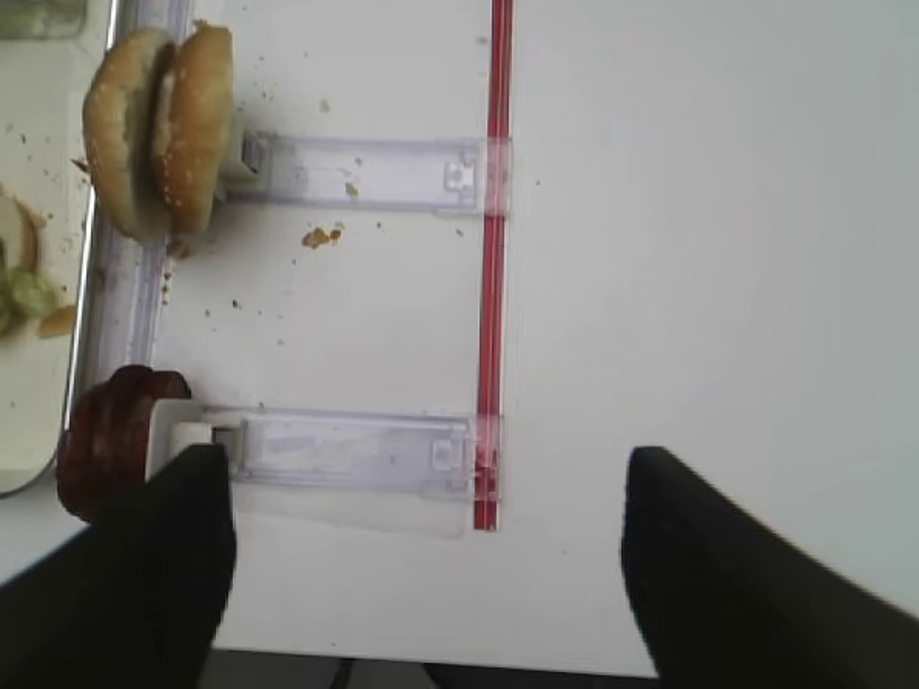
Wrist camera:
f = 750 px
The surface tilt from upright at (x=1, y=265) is 59°.
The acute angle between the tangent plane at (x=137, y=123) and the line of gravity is 8°.
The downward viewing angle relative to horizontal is 84°.
